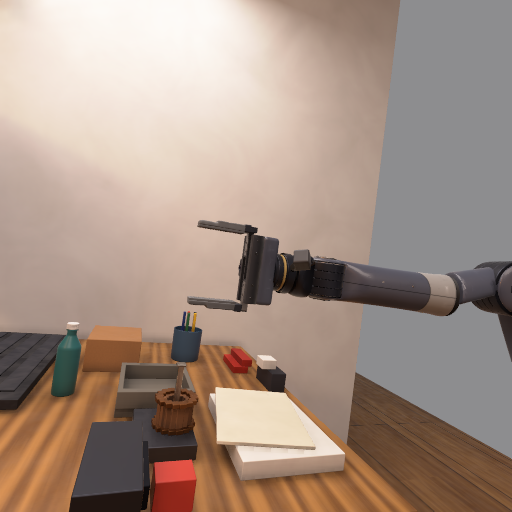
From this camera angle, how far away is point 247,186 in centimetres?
155.6

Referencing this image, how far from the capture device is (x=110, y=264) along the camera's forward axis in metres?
1.356

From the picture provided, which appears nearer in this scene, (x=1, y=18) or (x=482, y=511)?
(x=1, y=18)

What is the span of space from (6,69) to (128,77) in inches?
17.07

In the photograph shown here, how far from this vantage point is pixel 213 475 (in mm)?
587

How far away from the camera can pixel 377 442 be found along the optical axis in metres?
2.317

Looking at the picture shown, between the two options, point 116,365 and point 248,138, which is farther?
point 248,138

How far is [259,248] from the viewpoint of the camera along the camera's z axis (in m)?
0.519

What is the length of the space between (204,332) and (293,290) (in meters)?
1.038

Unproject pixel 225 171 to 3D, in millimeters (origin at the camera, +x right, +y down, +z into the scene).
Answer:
(-143, -397, 1519)

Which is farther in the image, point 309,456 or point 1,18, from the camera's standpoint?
point 1,18

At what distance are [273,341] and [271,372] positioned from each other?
58.5 cm

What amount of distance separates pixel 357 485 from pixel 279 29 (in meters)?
1.848

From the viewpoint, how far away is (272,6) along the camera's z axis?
5.217ft

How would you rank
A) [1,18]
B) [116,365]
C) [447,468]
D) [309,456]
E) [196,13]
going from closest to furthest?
[309,456]
[116,365]
[1,18]
[196,13]
[447,468]

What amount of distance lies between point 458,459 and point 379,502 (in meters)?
2.250

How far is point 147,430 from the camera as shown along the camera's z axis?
25.64 inches

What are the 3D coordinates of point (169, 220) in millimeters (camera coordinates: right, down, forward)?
(-384, -157, 1435)

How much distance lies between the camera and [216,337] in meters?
1.512

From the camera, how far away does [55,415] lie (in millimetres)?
718

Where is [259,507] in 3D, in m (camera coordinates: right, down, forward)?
(0.006, 0.407, 0.523)

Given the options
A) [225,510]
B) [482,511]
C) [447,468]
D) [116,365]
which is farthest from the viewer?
[447,468]

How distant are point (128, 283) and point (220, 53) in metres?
1.132
